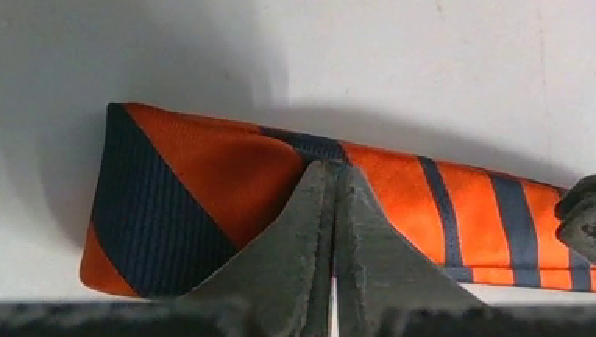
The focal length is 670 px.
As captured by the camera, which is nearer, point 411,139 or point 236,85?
point 236,85

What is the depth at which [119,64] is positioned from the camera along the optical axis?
142 mm

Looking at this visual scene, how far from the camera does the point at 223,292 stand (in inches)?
3.24

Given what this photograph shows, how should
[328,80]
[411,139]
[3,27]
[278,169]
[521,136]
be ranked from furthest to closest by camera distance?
[521,136], [411,139], [328,80], [278,169], [3,27]

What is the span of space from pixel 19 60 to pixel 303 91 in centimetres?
7.4

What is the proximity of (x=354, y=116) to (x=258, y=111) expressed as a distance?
0.121 feet

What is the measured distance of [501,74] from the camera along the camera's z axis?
247 millimetres

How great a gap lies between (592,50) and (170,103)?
0.22 meters

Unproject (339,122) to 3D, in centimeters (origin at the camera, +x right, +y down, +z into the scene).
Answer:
(1.2, -1.3, 19.2)

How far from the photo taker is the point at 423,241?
212mm

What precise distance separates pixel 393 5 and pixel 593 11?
0.14 m

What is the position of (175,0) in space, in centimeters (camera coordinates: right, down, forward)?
(-2.7, -3.7, 14.8)

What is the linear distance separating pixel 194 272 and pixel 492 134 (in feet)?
0.47

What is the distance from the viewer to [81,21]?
0.14 metres

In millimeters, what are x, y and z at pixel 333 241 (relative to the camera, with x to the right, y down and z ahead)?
(5, 11, 103)

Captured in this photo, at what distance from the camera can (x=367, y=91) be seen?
0.20 metres

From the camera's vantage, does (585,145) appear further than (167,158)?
Yes

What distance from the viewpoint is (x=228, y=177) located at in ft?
0.50

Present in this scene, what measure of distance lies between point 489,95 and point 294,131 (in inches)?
3.86

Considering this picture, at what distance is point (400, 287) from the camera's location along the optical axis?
82 mm

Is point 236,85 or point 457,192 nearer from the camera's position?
point 236,85

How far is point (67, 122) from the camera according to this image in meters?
0.14

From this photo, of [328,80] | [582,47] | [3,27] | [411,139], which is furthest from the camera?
[582,47]
